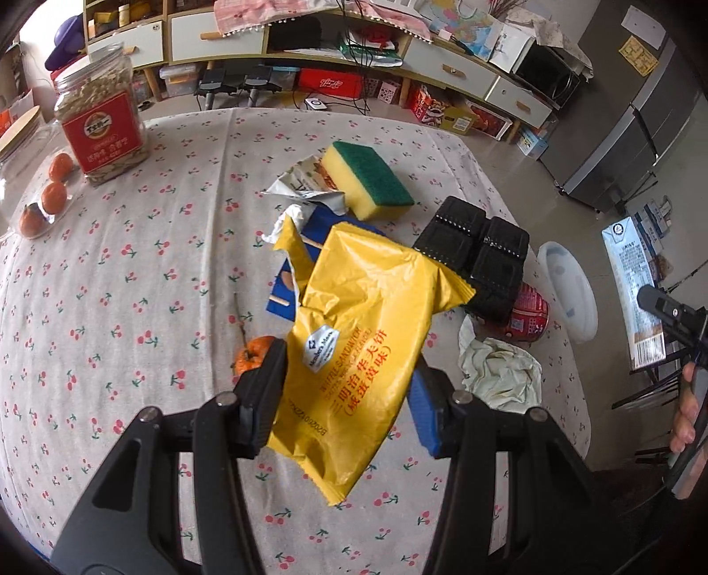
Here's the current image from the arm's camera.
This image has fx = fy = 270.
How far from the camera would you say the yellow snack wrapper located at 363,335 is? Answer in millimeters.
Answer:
105
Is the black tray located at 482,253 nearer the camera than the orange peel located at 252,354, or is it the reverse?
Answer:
orange peel
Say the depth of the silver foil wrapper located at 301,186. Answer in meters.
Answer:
0.247
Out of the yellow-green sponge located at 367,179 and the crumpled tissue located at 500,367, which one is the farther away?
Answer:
yellow-green sponge
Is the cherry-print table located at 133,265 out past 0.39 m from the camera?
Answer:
nope
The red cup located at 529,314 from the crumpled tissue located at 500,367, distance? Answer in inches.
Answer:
3.2
